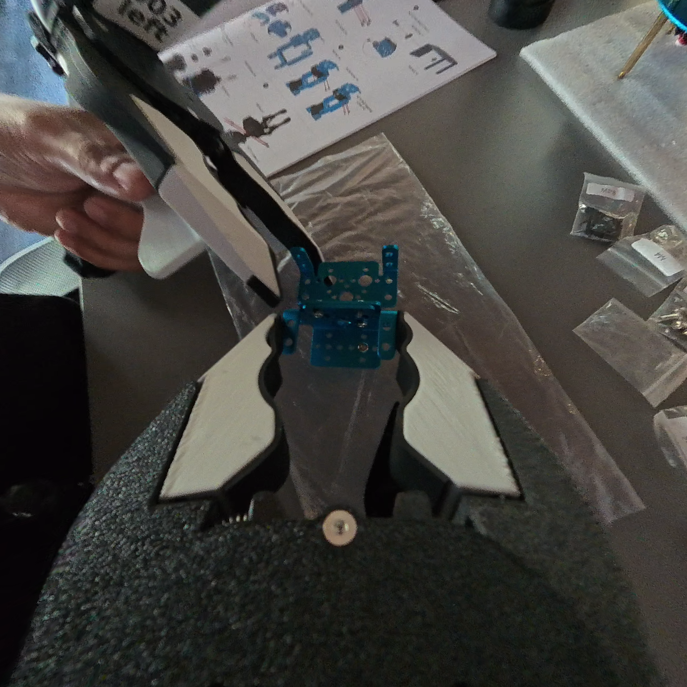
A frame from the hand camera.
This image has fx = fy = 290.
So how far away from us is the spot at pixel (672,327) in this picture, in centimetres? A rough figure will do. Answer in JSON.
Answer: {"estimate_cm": 18}
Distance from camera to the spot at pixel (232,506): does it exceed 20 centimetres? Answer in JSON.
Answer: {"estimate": false}
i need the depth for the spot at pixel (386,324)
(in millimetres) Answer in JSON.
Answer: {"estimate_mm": 138}
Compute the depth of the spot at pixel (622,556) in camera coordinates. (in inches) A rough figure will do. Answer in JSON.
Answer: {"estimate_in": 6}
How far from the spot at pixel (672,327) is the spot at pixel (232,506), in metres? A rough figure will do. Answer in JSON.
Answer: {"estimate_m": 0.27}
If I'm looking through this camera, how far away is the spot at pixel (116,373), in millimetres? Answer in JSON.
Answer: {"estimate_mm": 204}
